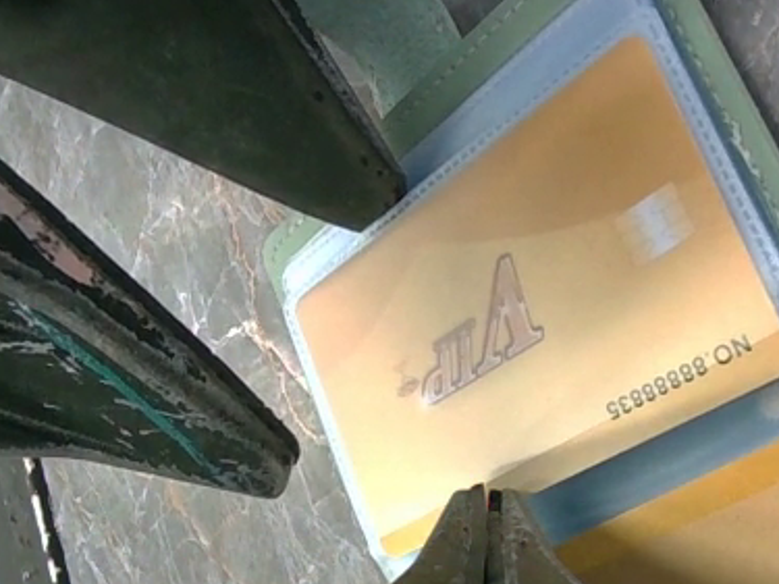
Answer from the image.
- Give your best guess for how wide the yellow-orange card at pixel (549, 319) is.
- 5 cm.
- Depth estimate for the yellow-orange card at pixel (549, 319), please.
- 14 cm.
